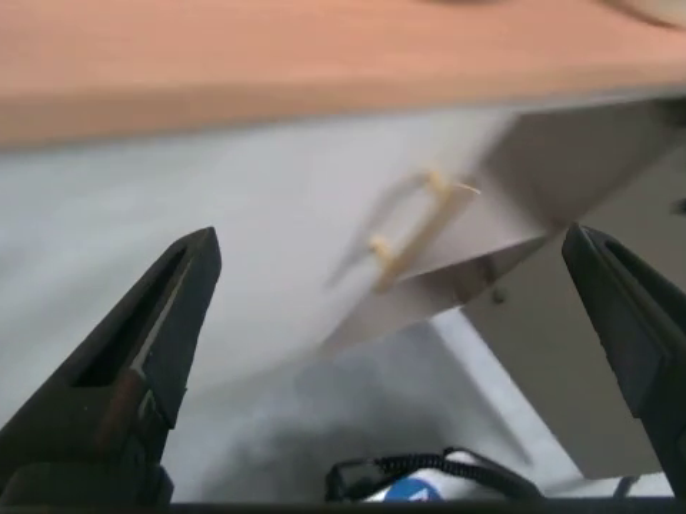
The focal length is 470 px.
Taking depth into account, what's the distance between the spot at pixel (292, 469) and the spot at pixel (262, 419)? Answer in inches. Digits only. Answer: 4.0
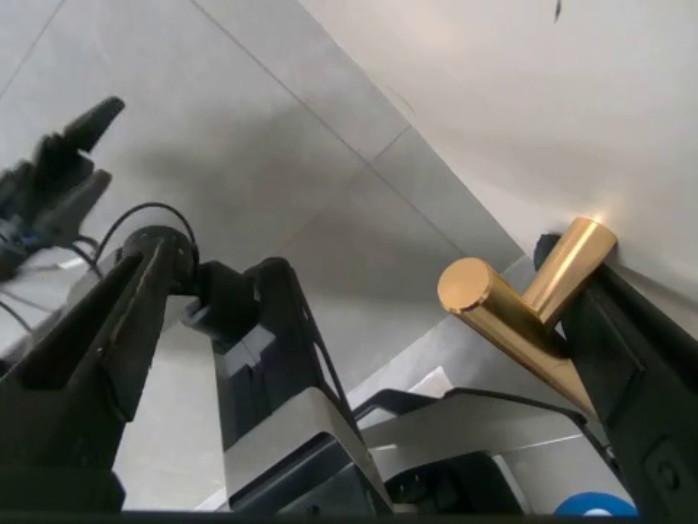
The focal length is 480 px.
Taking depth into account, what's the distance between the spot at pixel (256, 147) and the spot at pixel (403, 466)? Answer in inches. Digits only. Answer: 17.7
